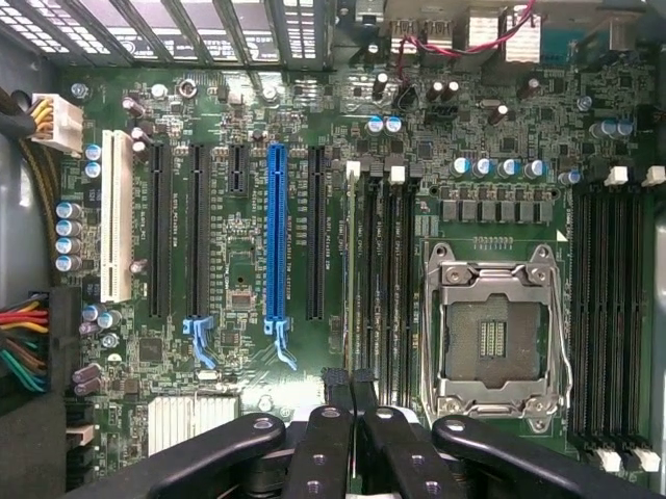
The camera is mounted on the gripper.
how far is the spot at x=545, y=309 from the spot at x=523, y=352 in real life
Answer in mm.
About 27 millimeters

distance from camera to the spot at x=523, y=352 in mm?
About 221 millimeters

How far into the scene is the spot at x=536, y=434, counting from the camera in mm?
About 224 millimeters

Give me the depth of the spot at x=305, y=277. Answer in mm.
About 220 millimeters

